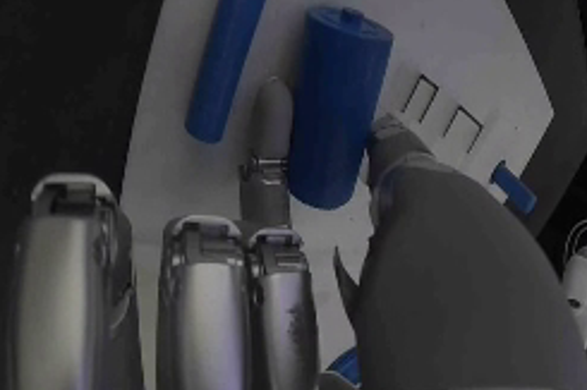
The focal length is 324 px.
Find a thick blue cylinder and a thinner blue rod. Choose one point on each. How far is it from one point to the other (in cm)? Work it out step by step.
Thick blue cylinder: pixel (332, 101), depth ≈ 11.4 cm
Thinner blue rod: pixel (226, 48), depth ≈ 9.9 cm
Difference across the image ≈ 3.6 cm
Depth difference = 11.4 − 9.9 = 1.5 cm
Straight-line distance = √(difference across the image² + depth difference²) = √(3.6² + 1.5²) = 3.9 cm
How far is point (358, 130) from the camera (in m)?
0.121
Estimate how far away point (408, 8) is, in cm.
14.4
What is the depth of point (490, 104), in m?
0.223
